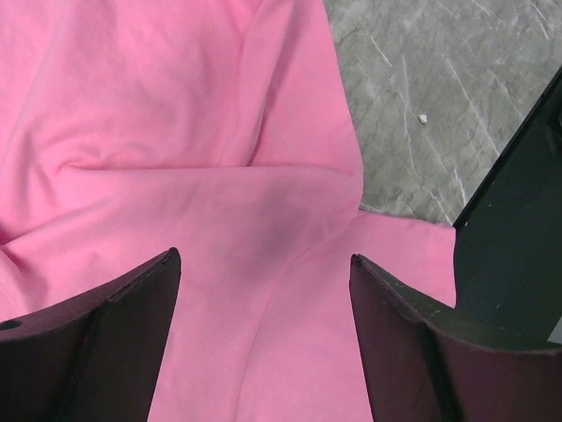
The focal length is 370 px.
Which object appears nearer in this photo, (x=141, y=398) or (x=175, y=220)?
(x=141, y=398)

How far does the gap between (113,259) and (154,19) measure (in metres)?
0.178

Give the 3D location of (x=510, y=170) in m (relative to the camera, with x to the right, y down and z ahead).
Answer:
(0.194, -0.034, 0.313)

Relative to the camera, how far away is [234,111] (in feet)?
0.912

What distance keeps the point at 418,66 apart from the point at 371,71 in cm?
4.2

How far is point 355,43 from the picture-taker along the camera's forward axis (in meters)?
0.298

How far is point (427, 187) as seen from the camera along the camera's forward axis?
0.300 meters

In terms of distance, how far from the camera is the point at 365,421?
0.899 feet

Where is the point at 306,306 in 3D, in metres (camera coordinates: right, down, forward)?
(0.019, 0.071, 0.277)

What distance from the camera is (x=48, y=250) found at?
25.0 cm

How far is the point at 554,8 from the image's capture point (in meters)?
0.332

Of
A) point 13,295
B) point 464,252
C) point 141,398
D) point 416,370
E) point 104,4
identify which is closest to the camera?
point 416,370

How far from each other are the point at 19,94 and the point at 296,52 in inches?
7.92

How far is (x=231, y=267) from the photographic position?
0.270m

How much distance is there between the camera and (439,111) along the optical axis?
0.307 metres

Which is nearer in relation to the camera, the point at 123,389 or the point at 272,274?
the point at 123,389

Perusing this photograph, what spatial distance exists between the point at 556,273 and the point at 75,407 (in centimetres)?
36.5

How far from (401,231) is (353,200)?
46 millimetres

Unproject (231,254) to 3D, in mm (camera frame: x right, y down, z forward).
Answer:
(-36, 31, 271)

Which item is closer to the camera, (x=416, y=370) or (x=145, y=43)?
(x=416, y=370)

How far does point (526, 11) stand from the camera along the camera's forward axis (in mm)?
327

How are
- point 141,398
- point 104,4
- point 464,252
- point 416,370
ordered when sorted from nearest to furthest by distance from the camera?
point 416,370
point 141,398
point 104,4
point 464,252

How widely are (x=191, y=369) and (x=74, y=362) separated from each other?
206mm
